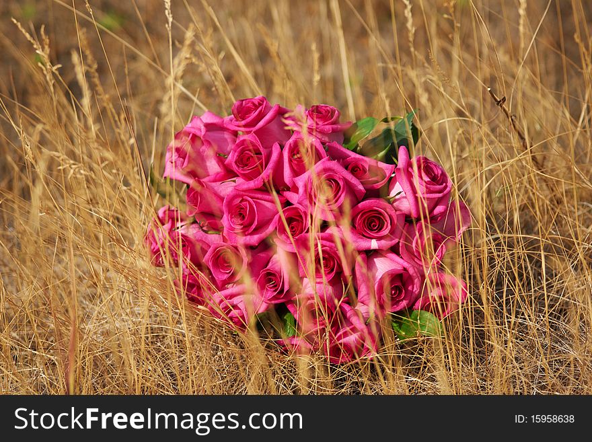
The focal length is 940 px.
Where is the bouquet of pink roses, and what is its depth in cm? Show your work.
Location: (309, 228)
Endpoints: (151, 177), (465, 284)
Span in the image = sqrt((465 - 151)^2 + (284 - 177)^2) = 332 px
True span: about 27.4 cm
Depth = focal length * true span / span in the image = 940 * 27.4 / 332 = 77.6 cm
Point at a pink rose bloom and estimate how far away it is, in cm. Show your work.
Location: (327, 190)
Endpoints: (284, 194), (363, 189)
Span in the image = sqrt((363 - 284)^2 + (194 - 189)^2) = 79 px
True span: about 6.3 cm
Depth = focal length * true span / span in the image = 940 * 6.3 / 79 = 75.0 cm
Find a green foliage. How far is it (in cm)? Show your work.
Location: (392, 139)
Endpoints: (366, 156), (416, 112)
Span in the image = sqrt((416 - 366)^2 + (156 - 112)^2) = 67 px
True span: about 5.8 cm
Depth = focal length * true span / span in the image = 940 * 5.8 / 67 = 81.4 cm
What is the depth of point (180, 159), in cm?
80.4
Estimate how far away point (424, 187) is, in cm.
75.2
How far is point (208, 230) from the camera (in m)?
0.819
